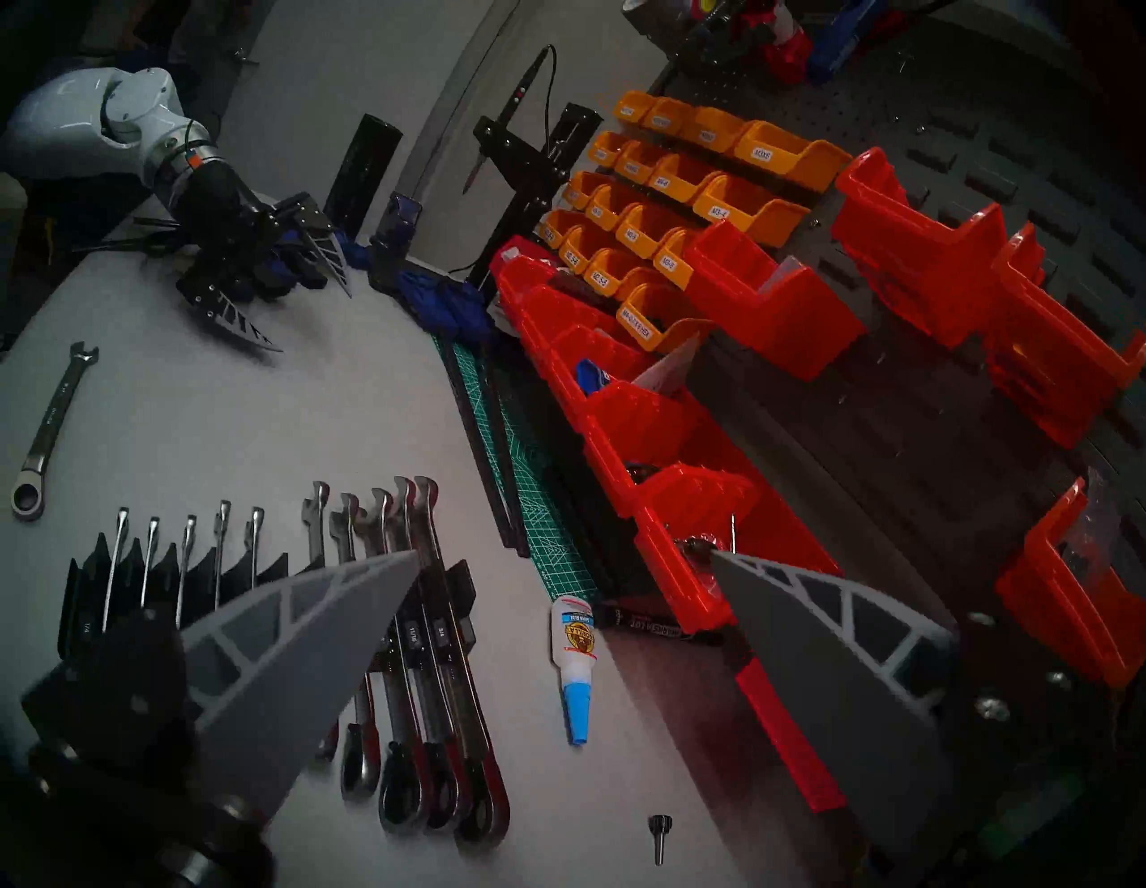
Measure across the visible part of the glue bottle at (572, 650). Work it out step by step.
Actual size ≈ 10.7 cm
Opposite edges: (570, 596), (577, 745)
Apparent size = √((577 - 570)² + (745 - 596)²) = 149 px
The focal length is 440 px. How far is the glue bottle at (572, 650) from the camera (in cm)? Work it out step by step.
Distance from the camera = focal length × actual size / apparent size = 440 × 10.7 / 149 = 31.6 cm
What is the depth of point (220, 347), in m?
0.35
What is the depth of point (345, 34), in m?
1.44
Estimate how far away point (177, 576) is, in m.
0.19
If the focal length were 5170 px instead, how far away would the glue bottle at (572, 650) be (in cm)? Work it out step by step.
Distance from the camera = focal length × actual size / apparent size = 5170 × 10.7 / 149 = 371.3 cm
